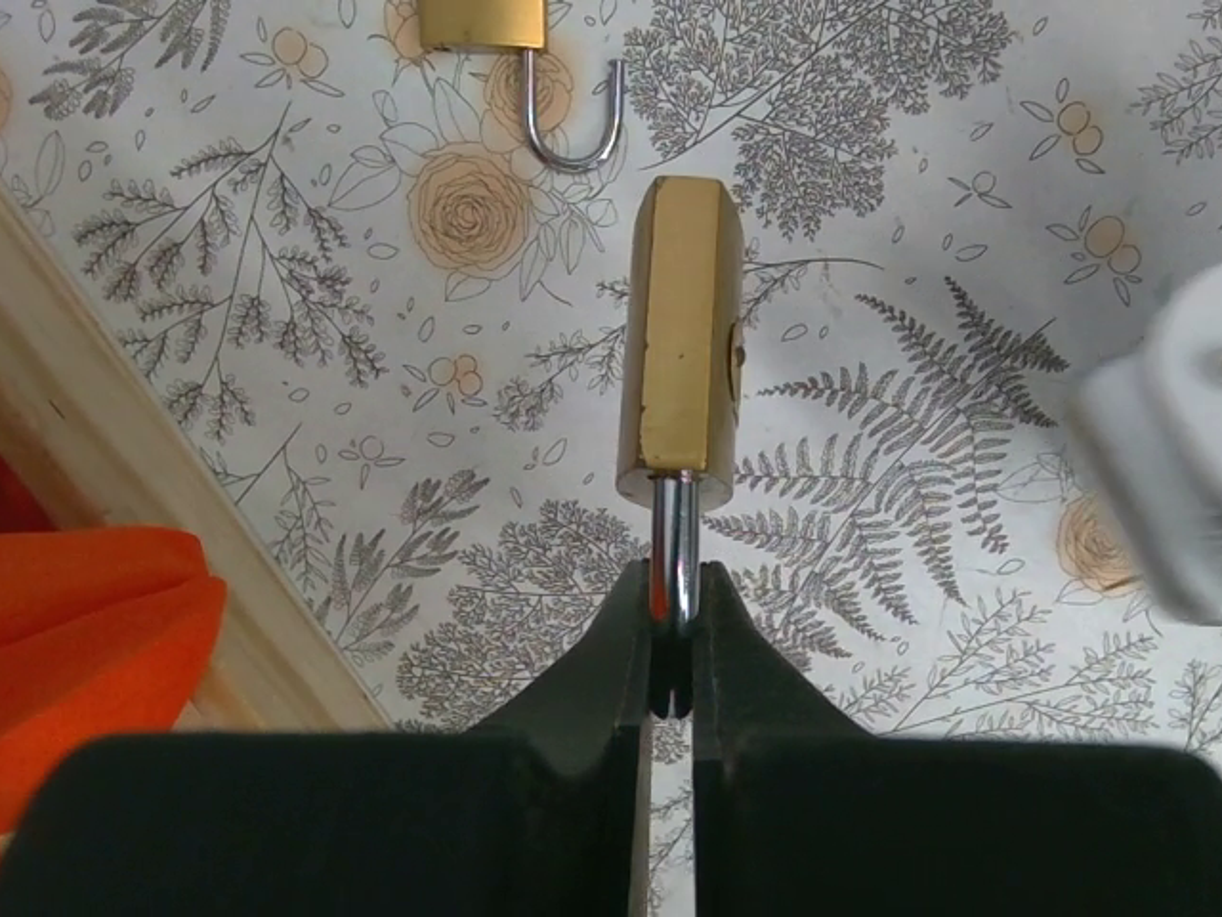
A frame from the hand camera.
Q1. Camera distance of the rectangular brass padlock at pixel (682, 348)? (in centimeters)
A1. I'd say 10.4 cm.

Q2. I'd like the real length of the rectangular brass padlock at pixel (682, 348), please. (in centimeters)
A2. Estimated 3.9 cm.

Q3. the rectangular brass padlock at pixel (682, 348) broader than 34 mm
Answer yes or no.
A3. No.

